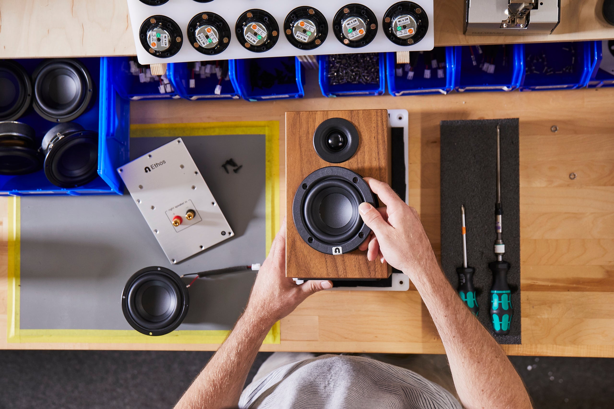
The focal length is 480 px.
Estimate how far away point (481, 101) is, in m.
0.67
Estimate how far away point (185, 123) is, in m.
0.70
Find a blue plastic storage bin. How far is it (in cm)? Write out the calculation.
Position in the image: (271, 73)
Opposite edges: (230, 76), (304, 79)
Apparent span = √((304 − 230)² + (79 − 76)²) = 74 px
True span ≈ 10.4 cm
Distance from the camera = focal length × true span / apparent span = 480 × 10.4 / 74 = 67.5 cm
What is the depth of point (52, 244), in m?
0.71
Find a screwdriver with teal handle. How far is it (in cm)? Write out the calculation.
Position in the image: (499, 268)
Opposite edges: (497, 125), (501, 335)
Apparent span = √((501 − 497)² + (335 − 125)²) = 210 px
True span ≈ 28.4 cm
Distance from the camera = focal length × true span / apparent span = 480 × 28.4 / 210 = 64.9 cm
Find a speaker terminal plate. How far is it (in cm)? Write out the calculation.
Position in the image: (165, 206)
Opposite edges: (147, 154), (205, 248)
Apparent span = √((205 − 147)² + (248 − 154)²) = 110 px
True span ≈ 16.1 cm
Distance from the camera = focal length × true span / apparent span = 480 × 16.1 / 110 = 70.3 cm
